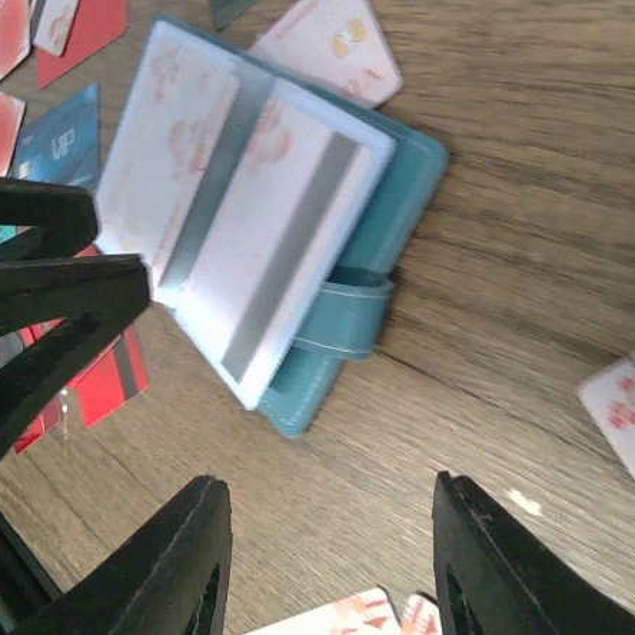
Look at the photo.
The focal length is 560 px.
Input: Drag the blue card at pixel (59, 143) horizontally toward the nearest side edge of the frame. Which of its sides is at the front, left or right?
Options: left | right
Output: left
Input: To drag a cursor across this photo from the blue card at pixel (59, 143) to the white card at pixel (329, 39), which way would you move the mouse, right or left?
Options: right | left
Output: right
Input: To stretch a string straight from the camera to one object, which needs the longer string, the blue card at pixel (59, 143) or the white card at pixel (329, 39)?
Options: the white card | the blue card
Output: the blue card
